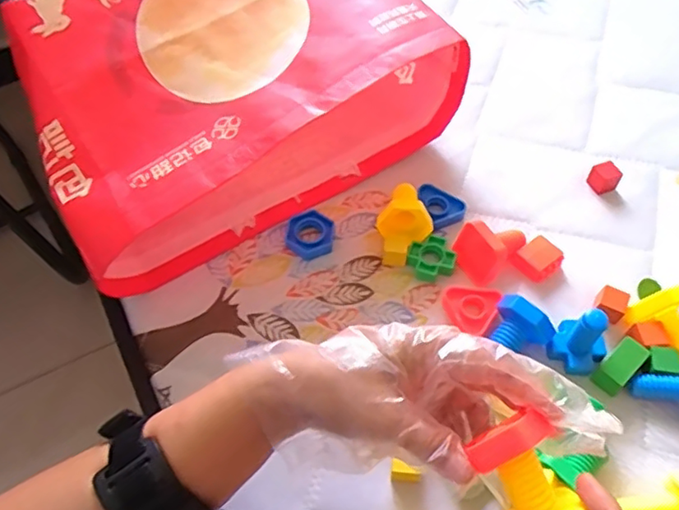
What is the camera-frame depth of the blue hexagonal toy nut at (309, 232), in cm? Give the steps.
Edges: (310, 210), (310, 260)
Physical span across the view: about 4.5 cm
Span in pixels = 260 - 210 = 50 px
Focal length: about 590 px
Depth = focal length * physical span / span in pixels = 590 * 4.5 / 50 = 53.1 cm
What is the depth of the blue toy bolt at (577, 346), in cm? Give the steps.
Edges: (586, 311), (586, 375)
Physical span across the view: about 4.7 cm
Span in pixels = 375 - 311 = 64 px
Depth = focal length * physical span / span in pixels = 590 * 4.7 / 64 = 43.3 cm
